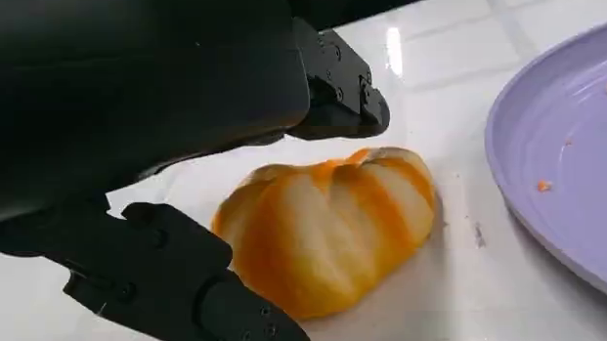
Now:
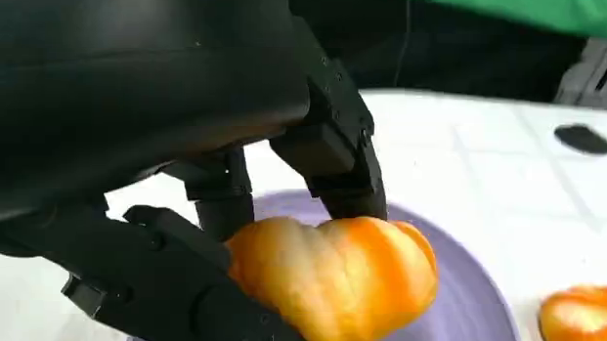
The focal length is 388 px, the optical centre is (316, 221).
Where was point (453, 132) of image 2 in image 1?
out of view
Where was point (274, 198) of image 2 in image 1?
[591, 45]
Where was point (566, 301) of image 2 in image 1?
out of view
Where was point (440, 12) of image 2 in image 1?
out of view
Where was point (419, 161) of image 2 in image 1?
out of view
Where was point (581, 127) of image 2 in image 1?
out of view
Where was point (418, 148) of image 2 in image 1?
out of view
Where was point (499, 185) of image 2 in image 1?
out of view
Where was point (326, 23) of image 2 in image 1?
out of view
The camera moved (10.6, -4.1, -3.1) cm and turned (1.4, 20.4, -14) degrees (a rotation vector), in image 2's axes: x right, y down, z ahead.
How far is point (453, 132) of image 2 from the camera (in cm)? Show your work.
Same point in image 1: out of view, so can't triangulate
Estimated depth ≈ 39.8 cm
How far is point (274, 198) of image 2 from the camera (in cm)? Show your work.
Same point in image 1: (591, 45)
Lens distortion: small
Without the rotation = (591, 45) rotated by (-1.4, -20.4, 14) degrees = (445, 129)
Shift in x = 445 - 274 = 171 px
Pixels from centre = 445 - 316 = 129 px
Depth = (focal length · move right - pixels from centre · move ahead) / shift = (388 · 10.6 - 129 · (-3.1)) / 171 = (4112.8 - (-399.9)) / 171 = 4512.7 / 171 = 26.4 cm
